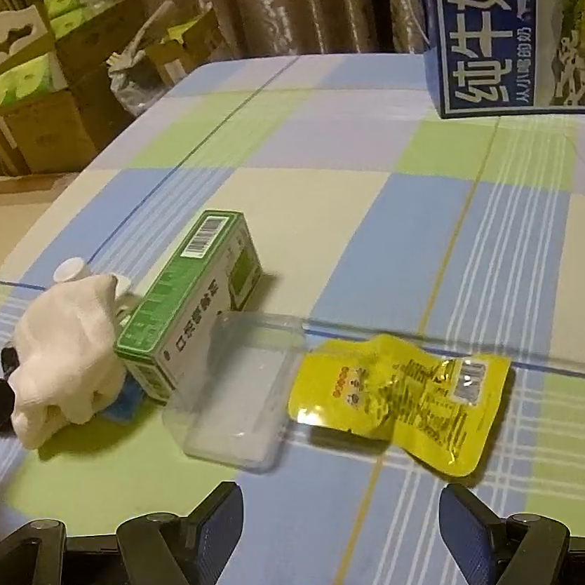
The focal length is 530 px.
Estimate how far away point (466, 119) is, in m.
0.451
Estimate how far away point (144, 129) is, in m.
0.554
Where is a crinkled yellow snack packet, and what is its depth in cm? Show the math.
Pixel: (383, 387)
Edges: (304, 359), (493, 422)
Span in the image = sqrt((493 - 304)^2 + (422 - 359)^2) = 199 px
True span: about 10.2 cm
Depth = focal length * true span / span in the image = 530 * 10.2 / 199 = 27.2 cm
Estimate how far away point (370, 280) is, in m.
0.340
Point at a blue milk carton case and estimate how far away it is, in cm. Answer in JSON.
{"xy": [554, 1], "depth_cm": 34.8}
